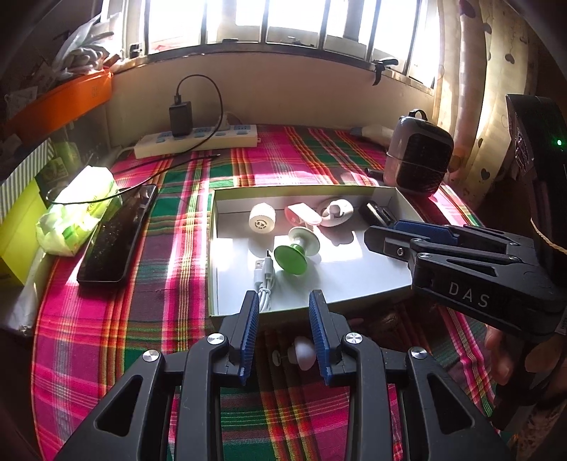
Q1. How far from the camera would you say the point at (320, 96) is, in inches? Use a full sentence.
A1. The distance between the lens and the point at (320, 96) is 18.3 inches.

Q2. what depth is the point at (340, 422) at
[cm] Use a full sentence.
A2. The point at (340, 422) is at a depth of 11.6 centimeters.

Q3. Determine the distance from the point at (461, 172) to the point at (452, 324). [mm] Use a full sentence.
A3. The distance of the point at (461, 172) from the point at (452, 324) is about 445 millimeters.

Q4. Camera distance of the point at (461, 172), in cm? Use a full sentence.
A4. Looking through the camera, the point at (461, 172) is about 40.3 centimeters away.

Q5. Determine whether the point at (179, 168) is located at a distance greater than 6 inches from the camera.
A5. yes

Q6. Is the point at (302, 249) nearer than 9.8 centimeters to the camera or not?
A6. no

